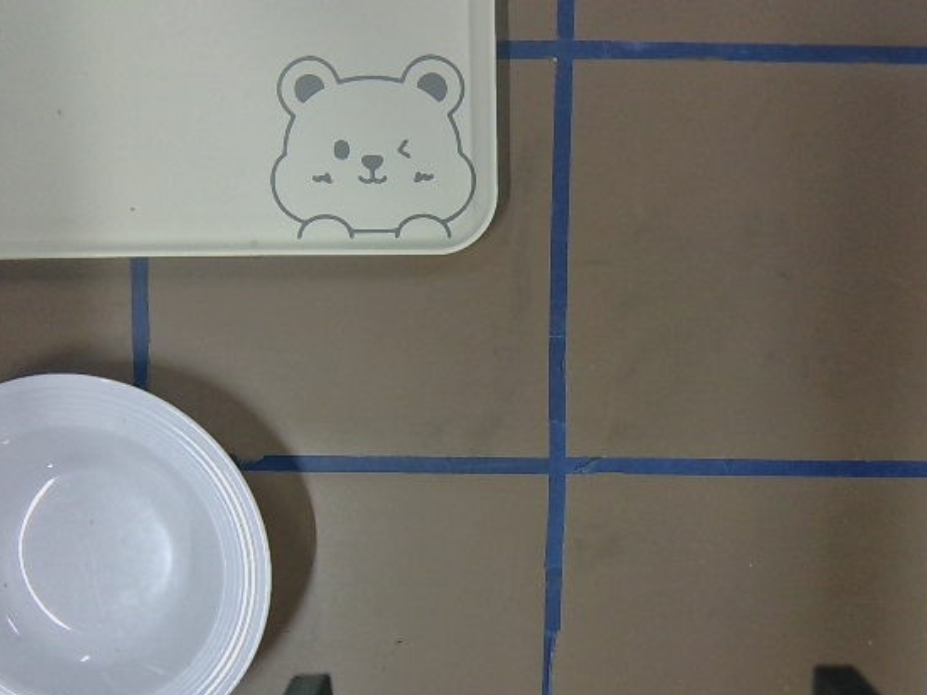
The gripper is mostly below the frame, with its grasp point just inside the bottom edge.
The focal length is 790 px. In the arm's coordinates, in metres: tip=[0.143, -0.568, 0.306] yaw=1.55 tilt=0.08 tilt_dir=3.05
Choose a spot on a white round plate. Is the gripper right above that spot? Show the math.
White round plate: pixel (119, 555)
Going straight down, the gripper lands at: (529, 484)
Gap right in the picture ≈ -0.245 m
Gap up in the picture ≈ -0.036 m
Picture right, in the arm's axes = (cos(yaw), sin(yaw)) = (cos(1.55), sin(1.55)) = (0.021, 1.000)
Picture up, in the arm's axes = (-sin(yaw), cos(yaw)) = (-1.000, 0.021)
Move = gap right · picture right + gap up · picture up = -0.245 · (0.021, 1.000) + (-0.036) · (-1.000, 0.021) = (0.031, -0.246) m
Target = tip + move = (0.143, -0.568) + (0.031, -0.246) = (0.174, -0.814) m
Length of the move = √(0.031² + (-0.246)²) = 0.248 m
Lined up (within 0.02 m)? 0.248 ≥ 0.02, so no
